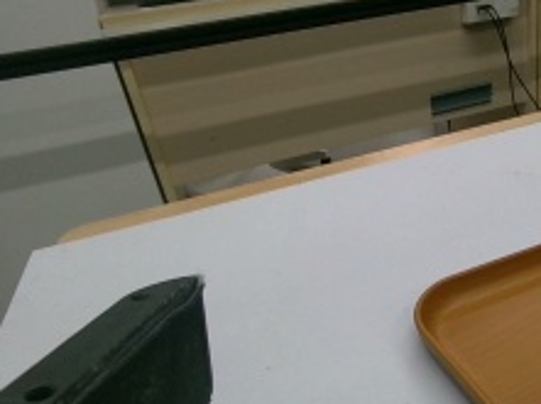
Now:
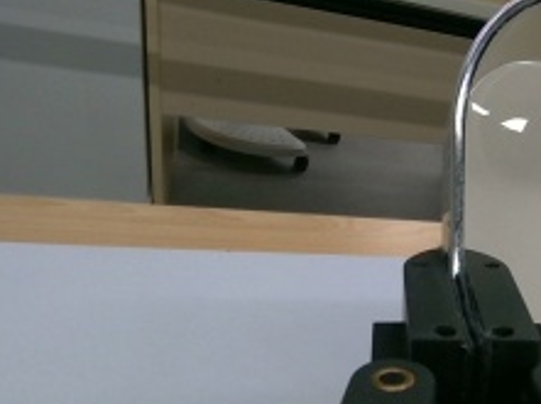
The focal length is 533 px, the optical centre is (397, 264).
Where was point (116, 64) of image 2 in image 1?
[119, 156]
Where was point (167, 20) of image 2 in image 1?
[152, 101]
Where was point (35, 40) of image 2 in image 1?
[48, 158]
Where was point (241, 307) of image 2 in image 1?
[329, 207]
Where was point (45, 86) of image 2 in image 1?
[68, 196]
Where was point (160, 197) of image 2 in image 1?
hidden
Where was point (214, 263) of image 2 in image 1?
[293, 193]
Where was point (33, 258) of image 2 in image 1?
[158, 229]
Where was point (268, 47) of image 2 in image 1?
[244, 93]
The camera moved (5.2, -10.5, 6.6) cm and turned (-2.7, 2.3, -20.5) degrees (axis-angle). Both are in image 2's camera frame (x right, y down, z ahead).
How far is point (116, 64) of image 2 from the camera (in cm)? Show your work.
Match in image 1: (119, 156)
Lens distortion: small
With the camera's turn undone = (119, 156) rotated by (2.7, -2.3, 20.5) degrees = (150, 29)
Parallax in y = 29 - 64 = -35 px
Pixels from centre = 29 - 264 = -235 px
Depth = (focal length × move down - pixels from centre × move ahead) / parallax = (533 × (-10.5) - (-235) × 6.6) / (-35) = (-5596.5 - (-1551)) / (-35) = -4045.5 / (-35) = 115.6 cm
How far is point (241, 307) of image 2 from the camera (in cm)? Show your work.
Match in image 1: (329, 207)
Lens distortion: small
With the camera's turn undone = (329, 207) rotated by (2.7, -2.3, 20.5) degrees = (336, 157)
Parallax in y = 157 - 307 = -150 px
Pixels from centre = 157 - 264 = -107 px
Depth = (focal length × move down - pixels from centre × move ahead) / parallax = (533 × (-10.5) - (-107) × 6.6) / (-150) = (-5596.5 - (-706.2)) / (-150) = -4890.3 / (-150) = 32.6 cm
